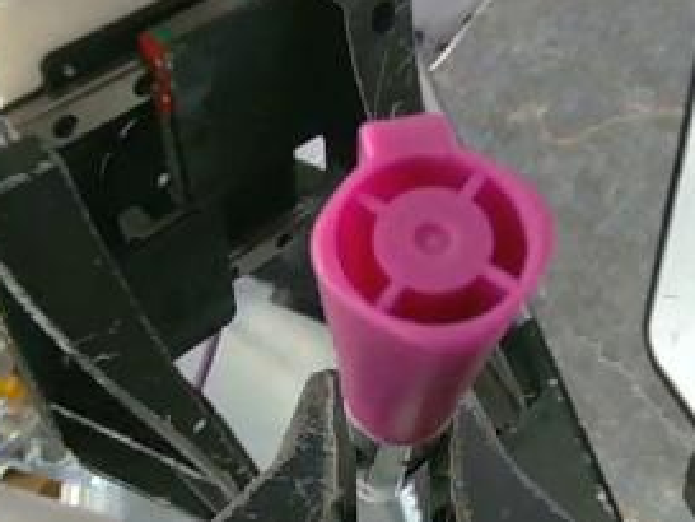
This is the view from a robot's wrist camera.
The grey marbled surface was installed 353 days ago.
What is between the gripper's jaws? A pink plastic object
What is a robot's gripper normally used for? Grasping and holding objects
Is point 207,332 farther from the camera than the spot at 426,266, or is it the other way around? Point 207,332
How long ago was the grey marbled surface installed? 353 days ago
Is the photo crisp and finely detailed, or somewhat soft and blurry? Somewhat soft and blurry
What's the length of the vector from point 31,166 to the spot at 426,266? No need to be exact. 140 mm
